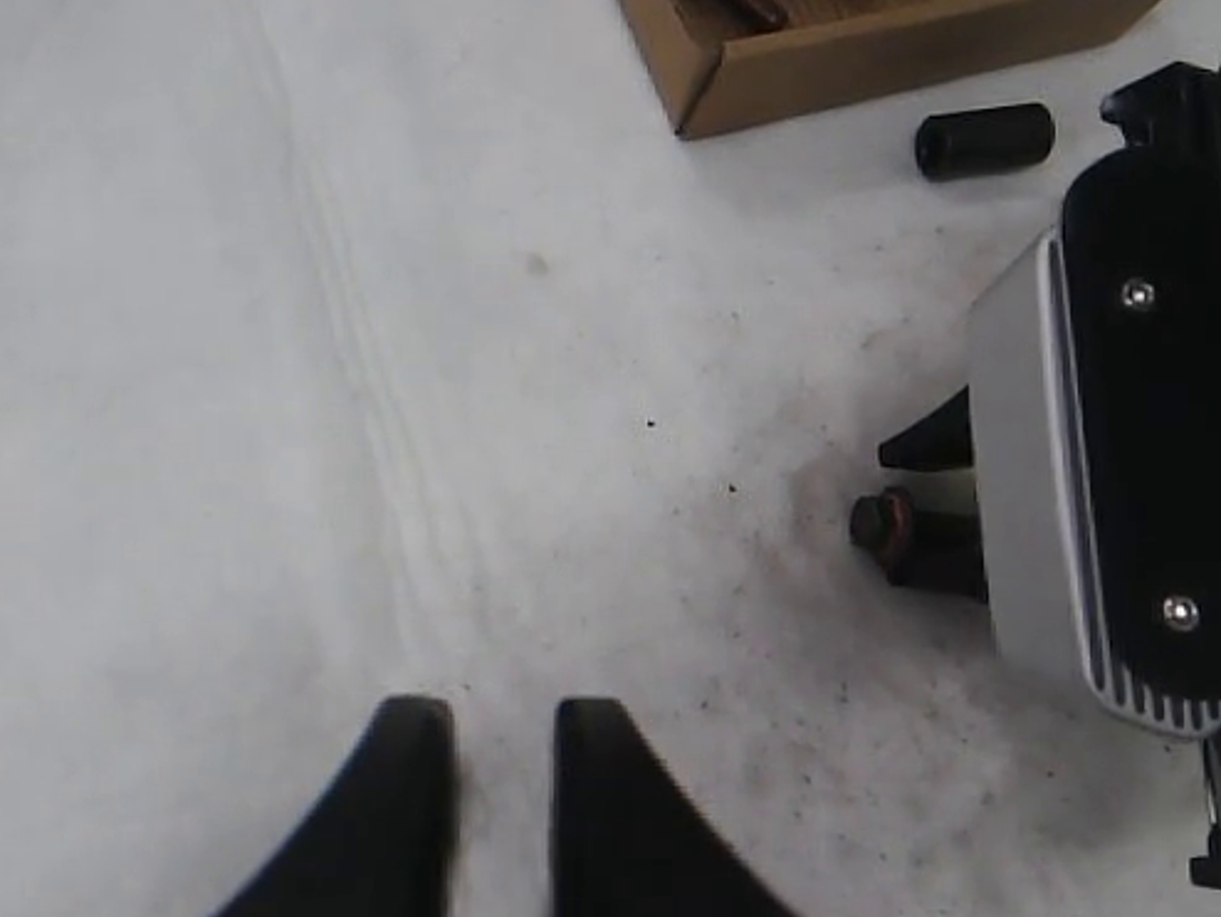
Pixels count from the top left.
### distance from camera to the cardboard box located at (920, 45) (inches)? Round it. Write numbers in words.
Fourteen inches.

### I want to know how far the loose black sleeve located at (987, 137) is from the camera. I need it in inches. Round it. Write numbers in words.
Fourteen inches.

